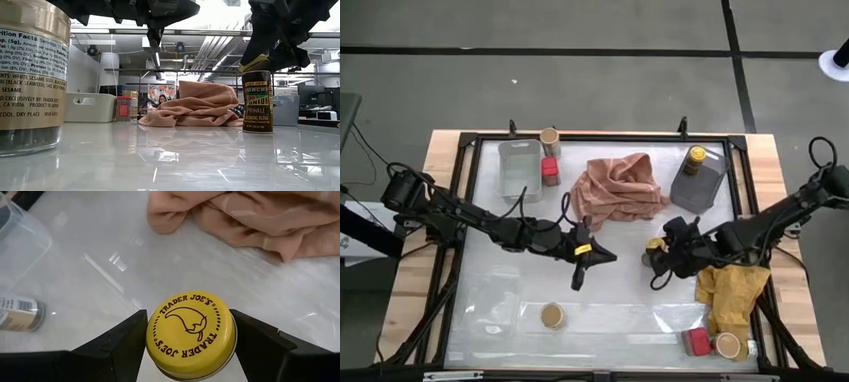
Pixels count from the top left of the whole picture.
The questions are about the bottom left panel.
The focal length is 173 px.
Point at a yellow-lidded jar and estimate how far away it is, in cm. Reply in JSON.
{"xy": [191, 333], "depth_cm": 8.3}
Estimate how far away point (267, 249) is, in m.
0.195
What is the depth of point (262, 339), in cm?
7.0
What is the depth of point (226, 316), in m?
0.084
